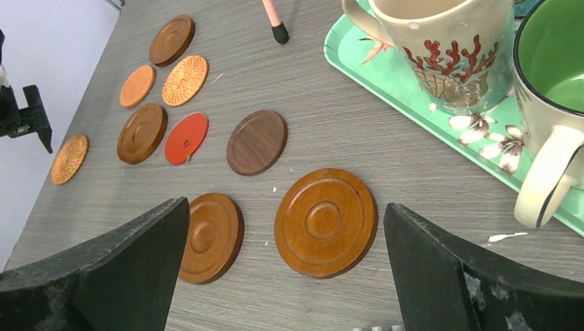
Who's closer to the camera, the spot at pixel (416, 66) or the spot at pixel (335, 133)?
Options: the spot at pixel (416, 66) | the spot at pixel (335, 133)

the spot at pixel (416, 66)

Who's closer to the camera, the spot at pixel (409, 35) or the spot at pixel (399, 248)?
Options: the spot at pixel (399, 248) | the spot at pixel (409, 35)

the spot at pixel (399, 248)

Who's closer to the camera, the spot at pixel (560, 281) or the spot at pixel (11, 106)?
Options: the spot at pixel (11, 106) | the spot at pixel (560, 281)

the spot at pixel (560, 281)

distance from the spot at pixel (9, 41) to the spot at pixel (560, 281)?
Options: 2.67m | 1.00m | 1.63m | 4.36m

1.00m

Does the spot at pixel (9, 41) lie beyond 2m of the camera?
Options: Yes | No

No

